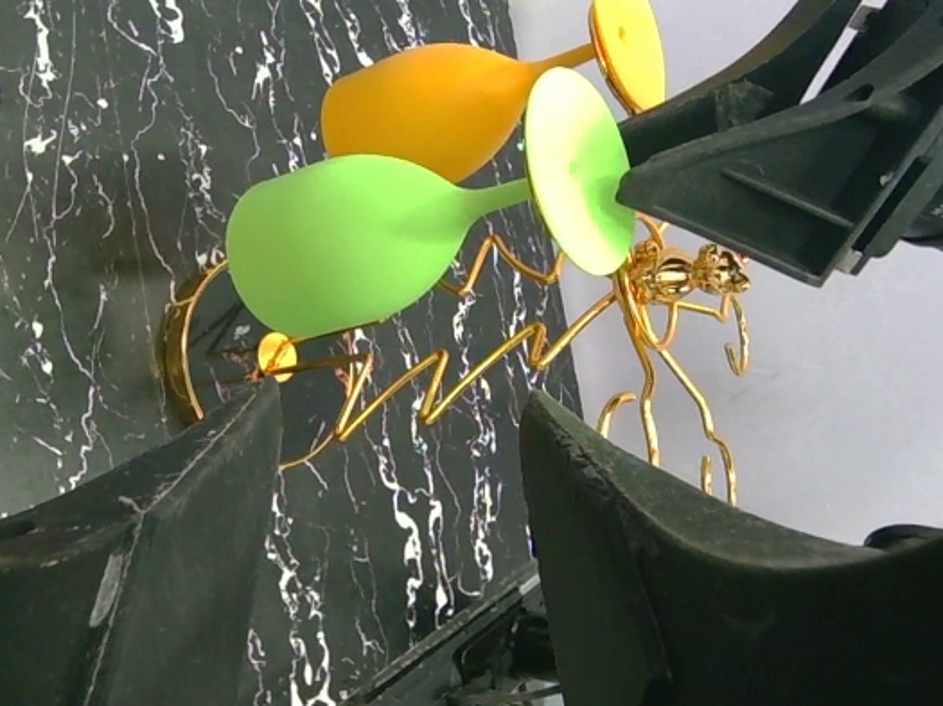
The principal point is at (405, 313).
1. Can you work out the 3D position of the disc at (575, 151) relative to the camera? Please use x right, y down, z forward and give the numbers in centimetres.
(5.8, -5.6, 24.1)
